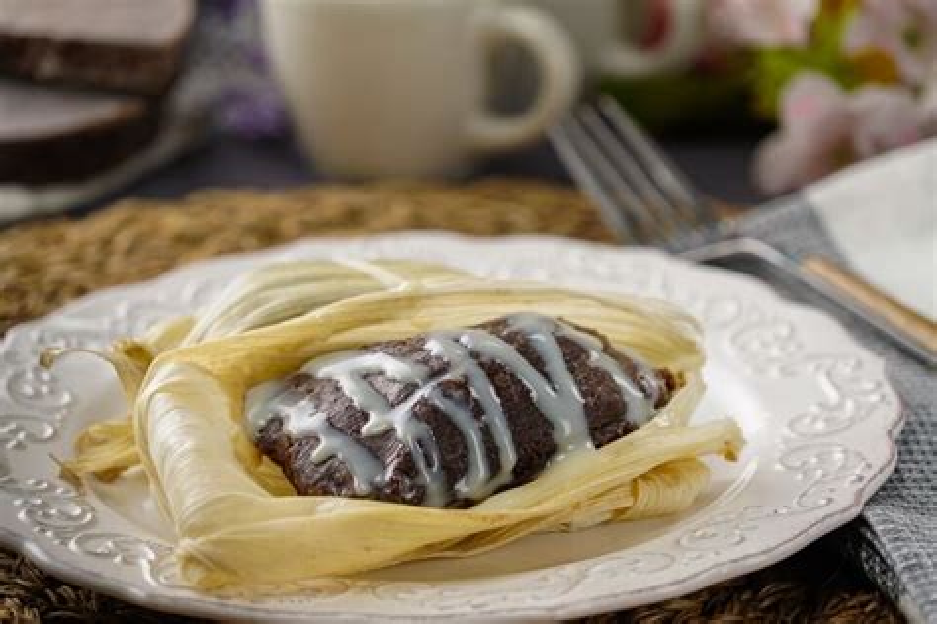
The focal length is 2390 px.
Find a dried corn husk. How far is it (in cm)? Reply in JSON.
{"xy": [350, 316], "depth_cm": 55.1}
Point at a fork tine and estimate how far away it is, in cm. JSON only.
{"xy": [633, 178], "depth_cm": 76.4}
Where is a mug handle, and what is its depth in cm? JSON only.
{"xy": [548, 70], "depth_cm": 86.3}
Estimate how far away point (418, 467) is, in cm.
50.2
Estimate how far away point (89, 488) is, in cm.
52.4
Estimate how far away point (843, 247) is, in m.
0.70
